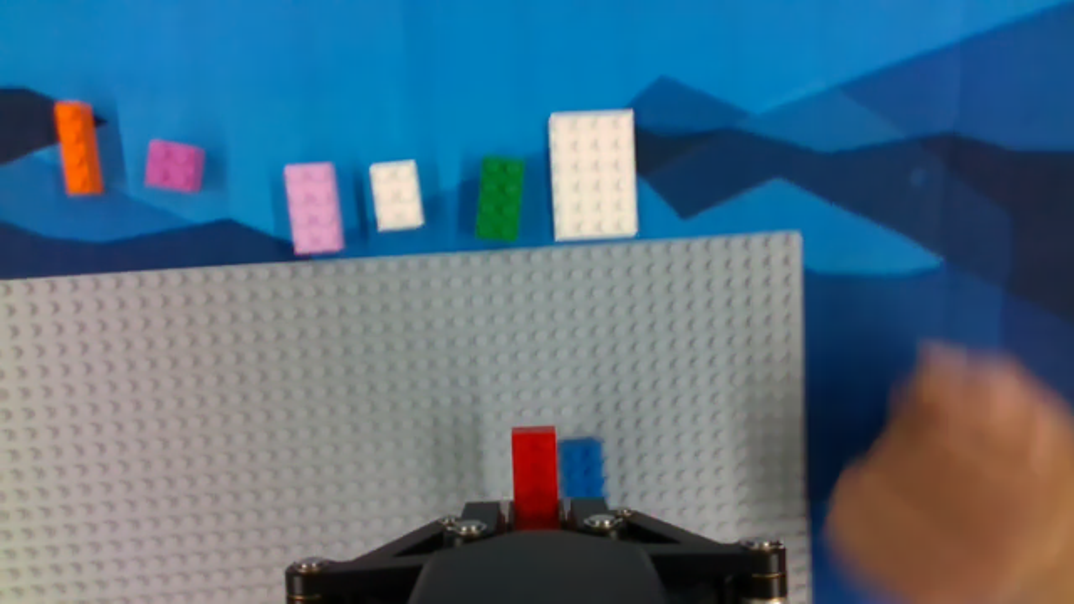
<question>I'd like to know the width of the longer pink brick seen at <307, 177>. Measure in centimetres.</question>
<answer>Roughly 2 centimeters</answer>
<question>Need the longer pink brick seen at <307, 177>'s length. Measure in centimetres.</question>
<answer>Roughly 3 centimeters</answer>
